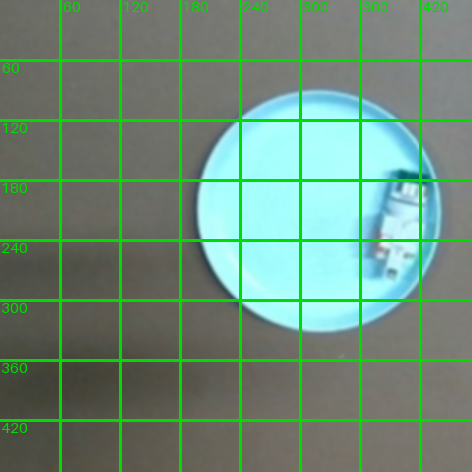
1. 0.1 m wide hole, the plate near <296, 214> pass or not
No
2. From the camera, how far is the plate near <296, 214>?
0.614 m
